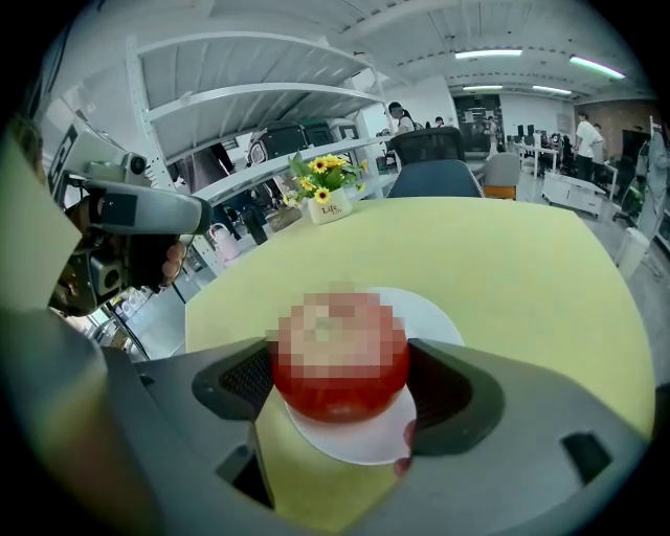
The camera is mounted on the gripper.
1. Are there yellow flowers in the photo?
Yes, in a white pot
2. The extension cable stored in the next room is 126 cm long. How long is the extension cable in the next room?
126 cm
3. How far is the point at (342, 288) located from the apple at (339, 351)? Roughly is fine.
6 inches
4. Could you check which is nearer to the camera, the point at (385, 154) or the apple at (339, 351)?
the apple at (339, 351)
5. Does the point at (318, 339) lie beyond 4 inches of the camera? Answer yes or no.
no
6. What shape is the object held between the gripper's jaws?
It is round, roughly like a ball.
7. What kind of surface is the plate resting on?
A pale yellow-green tabletop
